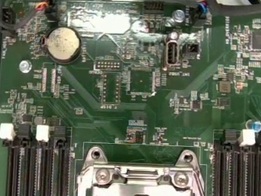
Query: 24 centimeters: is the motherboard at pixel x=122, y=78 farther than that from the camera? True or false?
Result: false
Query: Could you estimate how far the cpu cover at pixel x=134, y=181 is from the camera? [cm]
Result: 17.4 centimeters
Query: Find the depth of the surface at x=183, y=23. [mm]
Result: 191 millimeters
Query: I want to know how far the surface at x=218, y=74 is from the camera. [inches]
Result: 7.4 inches
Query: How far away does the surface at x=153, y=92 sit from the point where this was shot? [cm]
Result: 18.6 centimeters
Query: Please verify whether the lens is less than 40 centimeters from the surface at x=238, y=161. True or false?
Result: true
